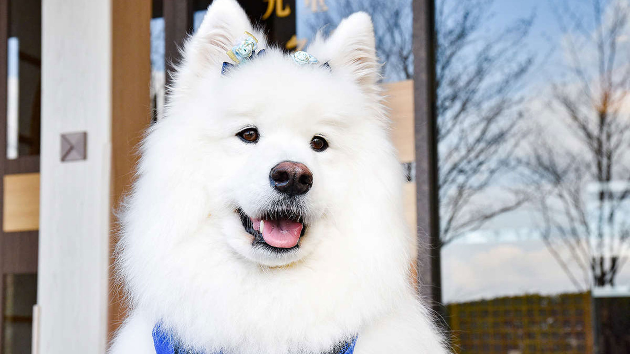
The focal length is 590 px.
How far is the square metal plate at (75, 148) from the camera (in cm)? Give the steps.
Opposite edges: (73, 132), (73, 161)
Physical size ≈ 17.7 cm
Size in the image = 161 - 132 = 29 px
Distance = focal length * physical size / size in the image = 590 * 17.7 / 29 = 360.1 cm
